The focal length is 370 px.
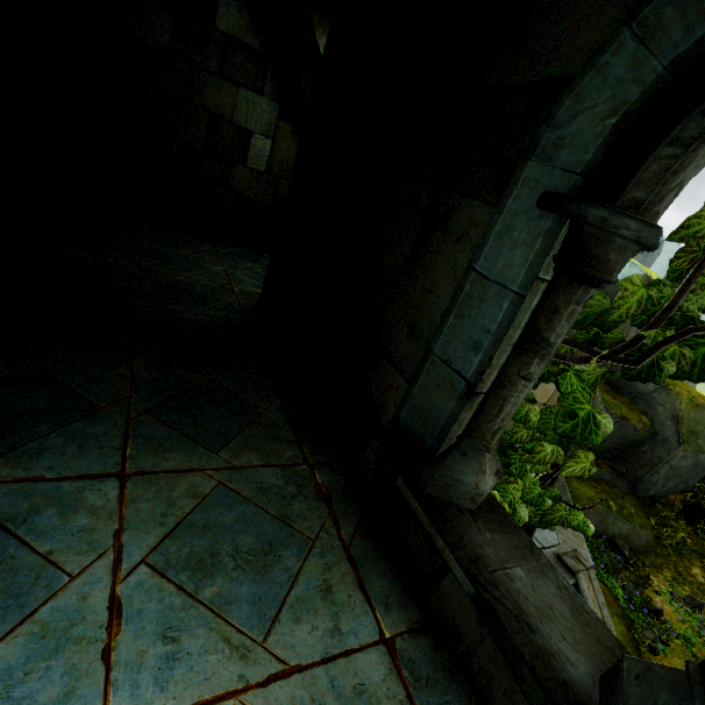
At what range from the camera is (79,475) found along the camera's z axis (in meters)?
1.48

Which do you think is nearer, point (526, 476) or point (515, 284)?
point (515, 284)

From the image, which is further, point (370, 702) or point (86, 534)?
point (86, 534)

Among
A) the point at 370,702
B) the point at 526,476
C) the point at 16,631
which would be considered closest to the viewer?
the point at 16,631

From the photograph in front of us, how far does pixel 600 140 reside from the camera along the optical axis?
1.12 meters

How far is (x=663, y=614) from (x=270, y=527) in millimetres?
12161

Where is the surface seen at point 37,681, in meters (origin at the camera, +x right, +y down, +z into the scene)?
(-0.82, 0.85, 0.94)

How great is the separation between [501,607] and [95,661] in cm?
121

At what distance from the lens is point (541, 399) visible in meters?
3.92

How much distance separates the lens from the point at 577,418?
1.47 meters

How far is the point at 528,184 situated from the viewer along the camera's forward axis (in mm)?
1310

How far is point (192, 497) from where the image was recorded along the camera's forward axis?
5.16ft

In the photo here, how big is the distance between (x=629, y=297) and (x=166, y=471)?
1986 mm

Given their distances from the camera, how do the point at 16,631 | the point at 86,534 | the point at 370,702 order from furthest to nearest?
the point at 86,534, the point at 370,702, the point at 16,631

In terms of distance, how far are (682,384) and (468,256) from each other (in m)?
15.5

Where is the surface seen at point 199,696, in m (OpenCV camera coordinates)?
(-0.43, 0.97, 1.03)

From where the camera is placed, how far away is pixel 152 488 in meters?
1.55

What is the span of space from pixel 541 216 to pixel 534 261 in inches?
5.8

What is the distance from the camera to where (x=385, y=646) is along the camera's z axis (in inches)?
52.1

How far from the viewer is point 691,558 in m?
11.0

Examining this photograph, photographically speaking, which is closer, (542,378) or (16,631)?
(16,631)

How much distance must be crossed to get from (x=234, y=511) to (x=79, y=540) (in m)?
0.54

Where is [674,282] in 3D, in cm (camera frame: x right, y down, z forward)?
(105, -23, 124)
